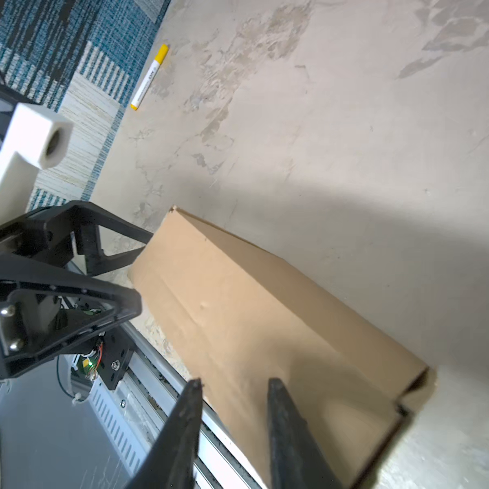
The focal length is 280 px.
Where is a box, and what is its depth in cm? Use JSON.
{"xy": [250, 321], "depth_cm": 11.9}
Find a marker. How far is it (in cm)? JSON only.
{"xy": [163, 48], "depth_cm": 56.9}
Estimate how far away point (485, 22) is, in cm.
23.4
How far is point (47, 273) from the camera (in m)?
0.15
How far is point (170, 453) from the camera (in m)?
0.06
